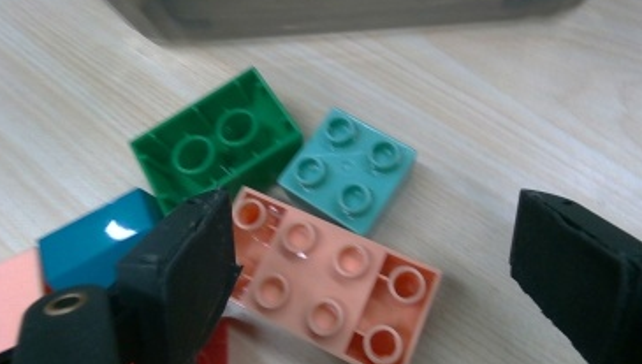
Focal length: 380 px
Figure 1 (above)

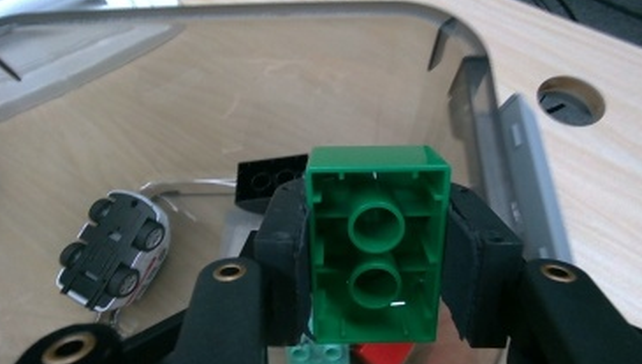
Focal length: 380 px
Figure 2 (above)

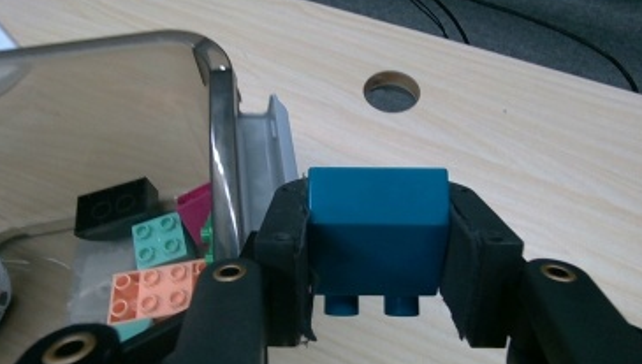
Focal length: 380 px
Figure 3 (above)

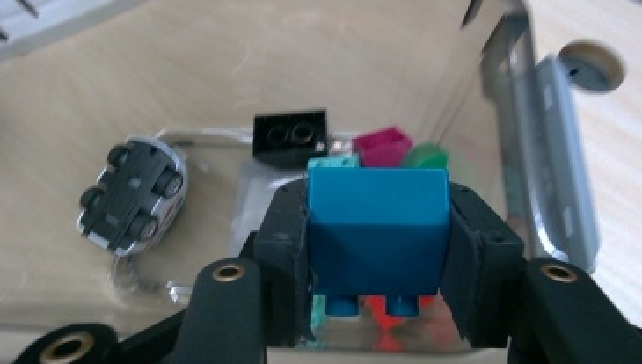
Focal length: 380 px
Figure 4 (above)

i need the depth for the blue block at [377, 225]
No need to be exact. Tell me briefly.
About 9 cm from the camera.
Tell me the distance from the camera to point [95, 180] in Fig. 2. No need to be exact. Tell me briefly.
About 29 cm from the camera.
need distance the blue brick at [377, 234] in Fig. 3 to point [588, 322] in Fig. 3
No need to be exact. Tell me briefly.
4 cm or so.
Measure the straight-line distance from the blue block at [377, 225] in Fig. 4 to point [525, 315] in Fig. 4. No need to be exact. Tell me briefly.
approx 3 cm
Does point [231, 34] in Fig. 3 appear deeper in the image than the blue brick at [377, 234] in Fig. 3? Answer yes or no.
yes
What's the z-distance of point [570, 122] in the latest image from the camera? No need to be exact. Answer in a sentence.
The camera is 14 cm from point [570, 122] in the latest image.
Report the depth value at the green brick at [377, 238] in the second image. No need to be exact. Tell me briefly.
Looks like 9 cm.
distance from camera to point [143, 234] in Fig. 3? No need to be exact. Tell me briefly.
Approximately 25 cm.
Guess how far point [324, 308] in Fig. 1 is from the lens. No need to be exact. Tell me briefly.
Maybe 10 cm.
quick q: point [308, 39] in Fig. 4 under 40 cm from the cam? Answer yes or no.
yes
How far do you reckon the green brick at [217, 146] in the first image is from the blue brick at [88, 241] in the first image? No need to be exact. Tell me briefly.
~5 cm
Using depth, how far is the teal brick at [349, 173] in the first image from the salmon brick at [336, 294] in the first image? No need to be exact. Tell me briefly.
Estimated: 4 cm.
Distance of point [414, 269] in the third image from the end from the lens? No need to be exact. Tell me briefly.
Somewhere near 9 cm.
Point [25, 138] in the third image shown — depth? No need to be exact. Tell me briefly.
23 cm.
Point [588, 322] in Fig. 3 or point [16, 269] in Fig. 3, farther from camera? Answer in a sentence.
My answer is point [16, 269] in Fig. 3.
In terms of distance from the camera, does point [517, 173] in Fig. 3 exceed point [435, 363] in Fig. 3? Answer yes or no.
yes
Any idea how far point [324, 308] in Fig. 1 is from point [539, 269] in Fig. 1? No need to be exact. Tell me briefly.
~5 cm
